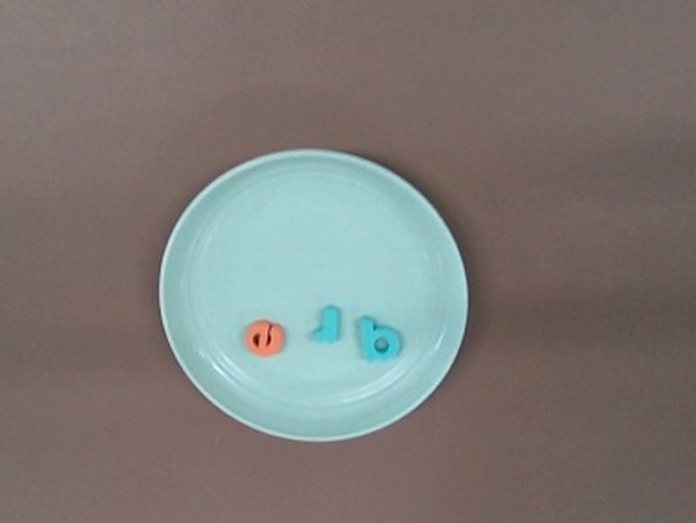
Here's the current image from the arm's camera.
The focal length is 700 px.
Q: the depth at the green plate @ <302, 232>? No need to be exact.
A: About 46 centimeters.
Q: the depth at pixel <561, 82>? No need to be exact.
A: About 43 centimeters.
Q: the depth at pixel <273, 142>? No need to be exact.
A: About 44 centimeters.
Q: the depth at pixel <243, 138>? No need to be exact.
A: About 44 centimeters.
Q: the depth at pixel <340, 174>? No need to be exact.
A: About 44 centimeters.
